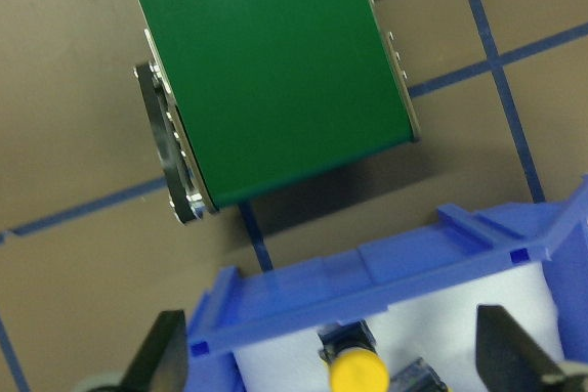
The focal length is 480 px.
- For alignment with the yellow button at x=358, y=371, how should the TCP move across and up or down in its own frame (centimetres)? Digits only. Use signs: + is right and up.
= 3, -10
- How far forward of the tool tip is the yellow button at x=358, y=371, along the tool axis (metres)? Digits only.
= 0.13
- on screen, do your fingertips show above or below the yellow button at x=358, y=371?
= above
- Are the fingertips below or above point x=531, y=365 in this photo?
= above
